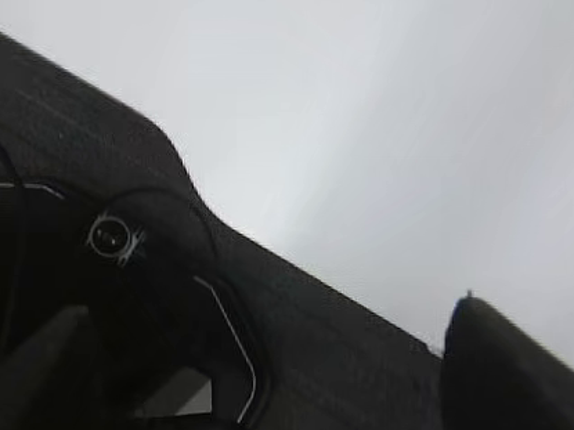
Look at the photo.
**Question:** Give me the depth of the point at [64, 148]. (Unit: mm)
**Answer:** 1071 millimeters

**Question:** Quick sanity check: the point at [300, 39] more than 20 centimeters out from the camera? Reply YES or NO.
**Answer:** YES

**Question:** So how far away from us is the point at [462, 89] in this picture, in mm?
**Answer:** 305 millimeters

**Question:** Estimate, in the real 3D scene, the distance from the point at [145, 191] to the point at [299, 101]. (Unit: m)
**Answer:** 0.781 meters

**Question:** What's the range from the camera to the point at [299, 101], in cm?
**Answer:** 30.5 centimeters

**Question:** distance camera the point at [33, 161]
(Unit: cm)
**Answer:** 107.3 centimeters

